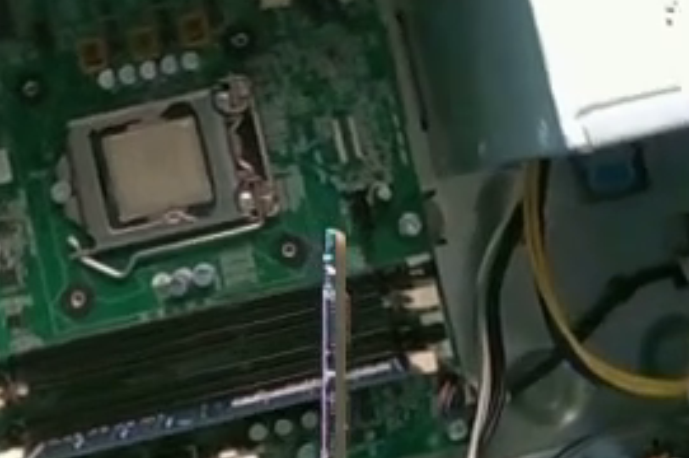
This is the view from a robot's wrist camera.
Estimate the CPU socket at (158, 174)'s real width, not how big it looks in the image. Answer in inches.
2.7
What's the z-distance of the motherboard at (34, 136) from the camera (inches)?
13.8
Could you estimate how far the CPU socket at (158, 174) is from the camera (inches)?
13.6
